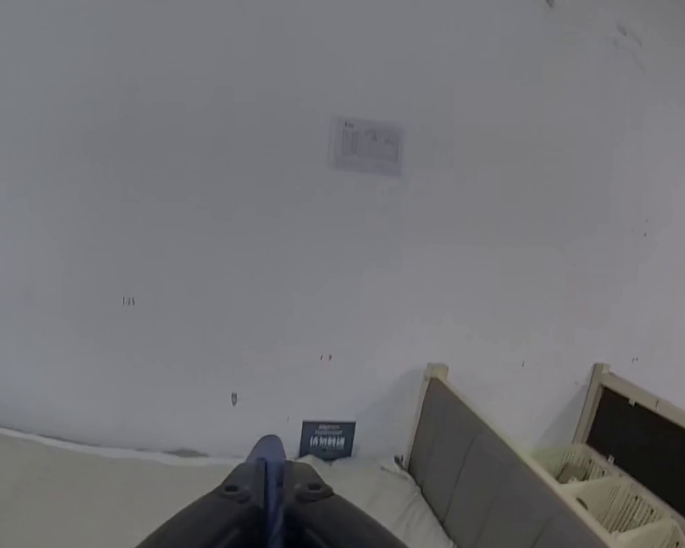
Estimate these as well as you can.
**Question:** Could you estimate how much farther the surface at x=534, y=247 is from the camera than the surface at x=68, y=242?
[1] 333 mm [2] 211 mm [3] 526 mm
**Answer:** [1] 333 mm

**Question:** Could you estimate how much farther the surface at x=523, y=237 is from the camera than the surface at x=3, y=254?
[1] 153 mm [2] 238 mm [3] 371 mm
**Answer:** [3] 371 mm

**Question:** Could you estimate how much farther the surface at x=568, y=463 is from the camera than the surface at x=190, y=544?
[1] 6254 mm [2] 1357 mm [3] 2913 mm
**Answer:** [2] 1357 mm

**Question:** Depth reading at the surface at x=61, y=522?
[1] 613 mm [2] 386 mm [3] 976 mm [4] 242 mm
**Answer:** [1] 613 mm

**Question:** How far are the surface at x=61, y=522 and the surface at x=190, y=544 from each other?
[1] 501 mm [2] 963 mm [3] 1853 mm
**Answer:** [2] 963 mm

